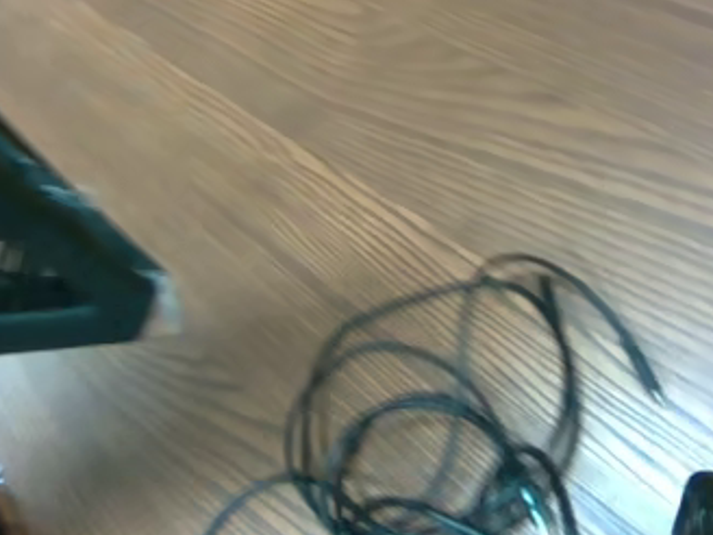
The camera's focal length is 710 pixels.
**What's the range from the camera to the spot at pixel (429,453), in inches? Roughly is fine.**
17 inches

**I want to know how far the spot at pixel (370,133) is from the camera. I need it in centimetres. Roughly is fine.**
52 centimetres

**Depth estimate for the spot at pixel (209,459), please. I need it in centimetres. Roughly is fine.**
48 centimetres

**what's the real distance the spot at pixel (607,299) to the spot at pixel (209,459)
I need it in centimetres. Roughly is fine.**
28 centimetres

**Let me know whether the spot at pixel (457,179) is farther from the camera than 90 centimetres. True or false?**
False

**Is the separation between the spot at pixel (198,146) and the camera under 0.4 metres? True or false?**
False

